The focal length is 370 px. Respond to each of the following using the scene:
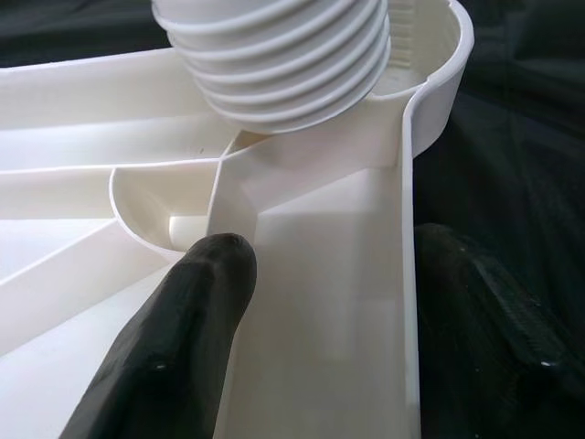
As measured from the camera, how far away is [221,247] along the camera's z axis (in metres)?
0.088

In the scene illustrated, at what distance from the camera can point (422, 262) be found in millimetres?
77

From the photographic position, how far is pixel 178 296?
0.218 feet

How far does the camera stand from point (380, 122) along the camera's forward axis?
0.363 ft

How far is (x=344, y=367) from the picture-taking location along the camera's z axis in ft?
0.362

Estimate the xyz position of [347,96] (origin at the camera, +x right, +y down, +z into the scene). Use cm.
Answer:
(1.1, -2.7, 8.0)

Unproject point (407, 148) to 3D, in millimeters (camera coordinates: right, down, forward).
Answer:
(28, -18, 93)

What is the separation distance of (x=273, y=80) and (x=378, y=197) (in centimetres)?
6.7

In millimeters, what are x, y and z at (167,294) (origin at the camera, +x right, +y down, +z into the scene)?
(-24, 14, 68)

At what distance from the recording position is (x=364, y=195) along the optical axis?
13.1cm

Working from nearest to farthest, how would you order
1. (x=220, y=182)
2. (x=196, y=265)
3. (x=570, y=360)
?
(x=570, y=360) < (x=196, y=265) < (x=220, y=182)

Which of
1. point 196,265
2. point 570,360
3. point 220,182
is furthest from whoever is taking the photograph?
point 220,182

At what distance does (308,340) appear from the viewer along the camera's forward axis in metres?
0.120

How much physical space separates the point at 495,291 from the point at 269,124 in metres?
0.055

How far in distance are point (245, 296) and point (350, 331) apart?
0.039m

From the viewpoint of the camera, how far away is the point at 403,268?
7.3 cm

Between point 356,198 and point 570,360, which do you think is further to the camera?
point 356,198

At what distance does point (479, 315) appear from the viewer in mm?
66

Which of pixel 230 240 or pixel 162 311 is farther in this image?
pixel 230 240

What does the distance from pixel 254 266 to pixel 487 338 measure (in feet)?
0.202

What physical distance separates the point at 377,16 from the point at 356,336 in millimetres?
84

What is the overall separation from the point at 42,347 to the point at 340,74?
15.2 cm
